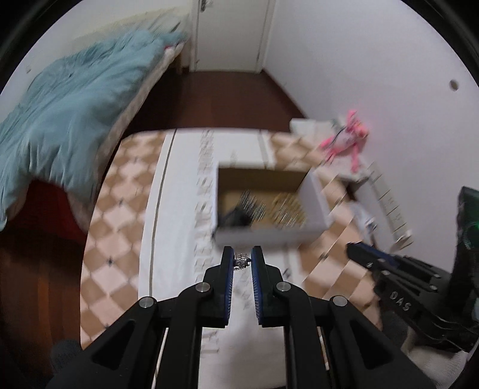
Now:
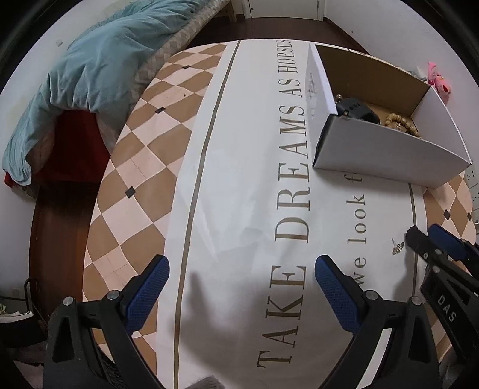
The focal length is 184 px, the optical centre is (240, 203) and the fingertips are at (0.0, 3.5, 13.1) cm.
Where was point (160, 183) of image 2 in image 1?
[129, 256]
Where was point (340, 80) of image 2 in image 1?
[238, 180]
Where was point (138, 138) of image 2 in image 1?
[108, 224]
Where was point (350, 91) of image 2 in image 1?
[246, 185]
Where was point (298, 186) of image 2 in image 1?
[205, 258]
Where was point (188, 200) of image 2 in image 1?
[148, 268]
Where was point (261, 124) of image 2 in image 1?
[185, 220]
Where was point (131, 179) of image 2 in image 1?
[109, 253]
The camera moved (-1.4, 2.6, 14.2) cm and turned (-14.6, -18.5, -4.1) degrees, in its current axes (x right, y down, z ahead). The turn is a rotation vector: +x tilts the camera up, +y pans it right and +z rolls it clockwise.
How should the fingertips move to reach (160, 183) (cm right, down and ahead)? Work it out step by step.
In image 1: (129, 256)
Lens distortion: too large to triangulate
Depth ≈ 17.6 cm
Right of the camera ≈ -8.2 cm
Down from the camera ≈ -2.1 cm
From the fingertips = (right, down, depth) - fingertips = (-8.2, -2.1, 17.6) - (0.0, 3.5, 13.1) = (-8.2, -5.6, 4.5) cm
Would the fingertips close on that exact spot? no
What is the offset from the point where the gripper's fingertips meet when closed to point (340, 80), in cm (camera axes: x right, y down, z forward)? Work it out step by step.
In image 1: (238, 180)
Lens distortion: too large to triangulate
Depth ≈ 15.8 cm
Right of the camera ≈ 11.9 cm
Down from the camera ≈ -14.8 cm
From the fingertips = (right, down, depth) - fingertips = (11.9, -14.8, 15.8) - (0.0, 3.5, 13.1) = (11.9, -18.3, 2.7) cm
Would the fingertips close on that exact spot? no
